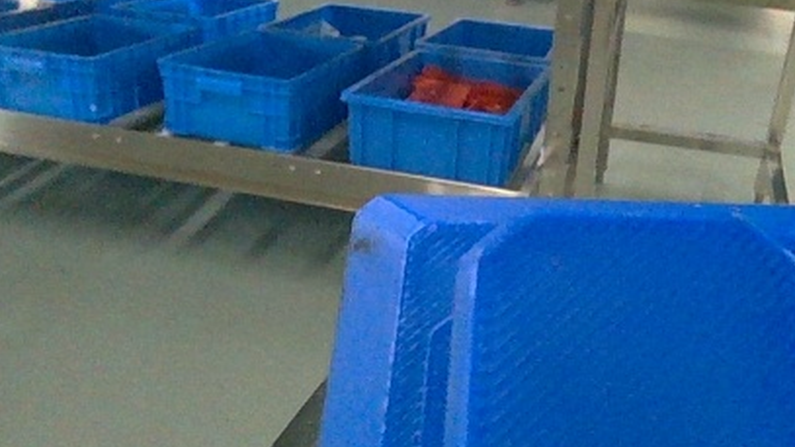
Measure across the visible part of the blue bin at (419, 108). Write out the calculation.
Physical size ~ 42.1 cm
Edge pixels: (344, 98), (539, 126)
Apparent size = sqrt((539 - 344)**2 + (126 - 98)**2) = 197 px
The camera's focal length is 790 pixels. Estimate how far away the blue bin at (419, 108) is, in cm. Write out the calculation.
Distance = focal length * physical size / apparent size = 790 * 42.1 / 197 = 168.8 cm
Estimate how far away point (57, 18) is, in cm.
213.8
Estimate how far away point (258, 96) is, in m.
1.677
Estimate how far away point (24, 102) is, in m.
1.768
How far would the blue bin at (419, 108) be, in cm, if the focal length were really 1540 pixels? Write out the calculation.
Distance = focal length * physical size / apparent size = 1540 * 42.1 / 197 = 329.1 cm
